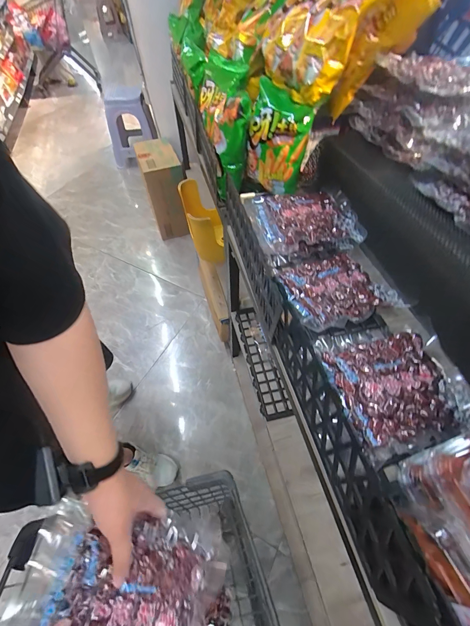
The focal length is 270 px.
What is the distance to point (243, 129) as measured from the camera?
1.862 feet

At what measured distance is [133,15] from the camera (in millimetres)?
1427

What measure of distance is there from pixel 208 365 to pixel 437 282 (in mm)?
1051

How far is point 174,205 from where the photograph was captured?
1584 mm

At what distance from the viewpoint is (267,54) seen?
23.59 inches

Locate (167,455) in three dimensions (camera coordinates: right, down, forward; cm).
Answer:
(-26.9, 57.1, 108.2)

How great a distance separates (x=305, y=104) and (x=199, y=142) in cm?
41.9

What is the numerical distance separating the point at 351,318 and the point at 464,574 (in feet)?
1.026

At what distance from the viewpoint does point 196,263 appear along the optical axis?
5.698 feet

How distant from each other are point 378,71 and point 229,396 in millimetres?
1135

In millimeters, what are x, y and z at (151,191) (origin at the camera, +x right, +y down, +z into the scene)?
(-495, -718, 1598)

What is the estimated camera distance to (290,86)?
544 millimetres

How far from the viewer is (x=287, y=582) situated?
0.902 metres

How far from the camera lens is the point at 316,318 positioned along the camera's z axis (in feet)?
1.453

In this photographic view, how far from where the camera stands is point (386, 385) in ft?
1.292

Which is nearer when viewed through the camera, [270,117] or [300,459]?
[270,117]

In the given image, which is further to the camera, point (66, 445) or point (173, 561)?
point (173, 561)

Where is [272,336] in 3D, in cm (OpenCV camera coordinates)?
(6.4, 4.0, 46.1)

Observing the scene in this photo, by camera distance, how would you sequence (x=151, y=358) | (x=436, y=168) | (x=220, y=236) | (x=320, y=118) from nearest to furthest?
1. (x=436, y=168)
2. (x=320, y=118)
3. (x=220, y=236)
4. (x=151, y=358)

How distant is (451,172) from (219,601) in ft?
2.839

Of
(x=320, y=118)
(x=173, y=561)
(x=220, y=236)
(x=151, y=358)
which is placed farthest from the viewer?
(x=151, y=358)

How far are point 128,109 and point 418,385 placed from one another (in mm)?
2768

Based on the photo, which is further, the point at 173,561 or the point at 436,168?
the point at 436,168
